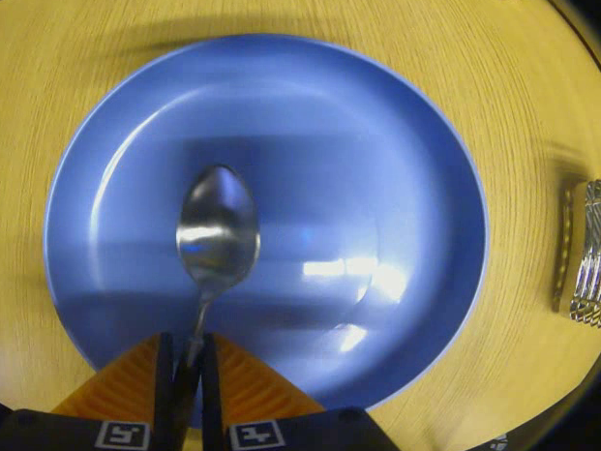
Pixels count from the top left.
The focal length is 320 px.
Query: Do you think the spot at [154, 34] or the spoon @ [218, 228] is closer to the camera?
Result: The spoon @ [218, 228]
Query: Quick sanity check: the spot at [82, 143] more than 20 centimetres out from the camera?
Result: No
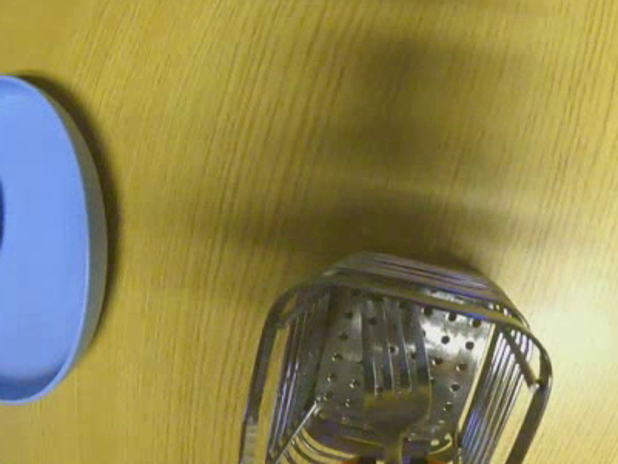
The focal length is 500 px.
Query: Do you think the spot at [47, 20] or the spot at [555, 188] is closer to the camera?
Result: The spot at [555, 188]
Query: Quick sanity check: the spot at [222, 366] more than 47 centimetres out from the camera?
Result: No
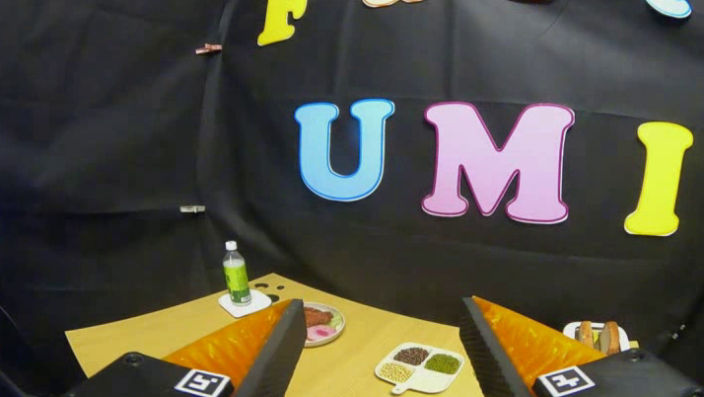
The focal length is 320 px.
Query: Do you think the spot at [401, 84] or the spot at [637, 165] is closer to the camera?
Result: The spot at [637, 165]
Query: Quick sanity check: the divided white dish @ [420, 367] more than 30 centimetres out from the camera?
Result: Yes
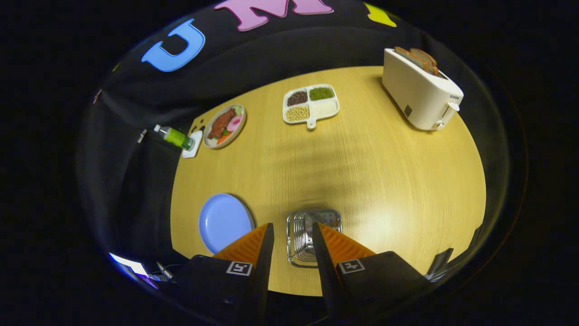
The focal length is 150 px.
Query: Do you think the wooden table @ [384, 181] or the green bottle @ [174, 136] is closer to the camera?
Result: The wooden table
Query: Quick sanity check: the round blue plate @ [225, 222] more than 10 centimetres out from the camera?
Result: Yes
